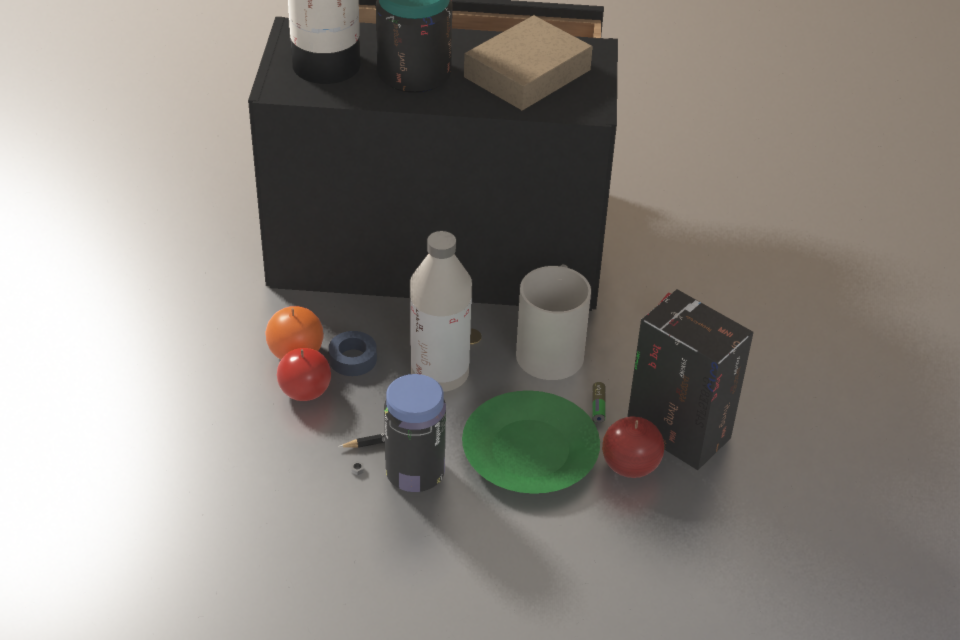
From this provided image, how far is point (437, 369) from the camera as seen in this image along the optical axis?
1657 mm

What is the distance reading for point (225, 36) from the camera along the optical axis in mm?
2198

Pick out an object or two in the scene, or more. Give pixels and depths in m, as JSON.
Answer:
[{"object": "plate", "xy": [531, 442], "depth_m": 1.625}, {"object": "box", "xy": [689, 376], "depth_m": 1.535}]

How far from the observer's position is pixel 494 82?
5.339ft

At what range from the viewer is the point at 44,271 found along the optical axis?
1811 mm

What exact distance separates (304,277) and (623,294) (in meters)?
0.385

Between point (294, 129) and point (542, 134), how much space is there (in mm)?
272

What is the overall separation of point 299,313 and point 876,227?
2.490ft

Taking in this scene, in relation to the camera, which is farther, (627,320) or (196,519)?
(627,320)

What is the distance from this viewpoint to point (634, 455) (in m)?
1.557

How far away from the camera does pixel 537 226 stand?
1703 mm

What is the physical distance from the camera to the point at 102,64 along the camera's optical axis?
213.6 centimetres

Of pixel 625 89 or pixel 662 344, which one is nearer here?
pixel 662 344

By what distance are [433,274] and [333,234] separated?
0.202m

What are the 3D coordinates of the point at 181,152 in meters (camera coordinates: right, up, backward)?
(-0.398, 0.224, -1.991)

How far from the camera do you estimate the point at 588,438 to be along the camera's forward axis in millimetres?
1618

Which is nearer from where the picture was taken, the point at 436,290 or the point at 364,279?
the point at 436,290

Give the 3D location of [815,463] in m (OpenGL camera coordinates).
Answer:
(0.364, -0.156, -1.619)
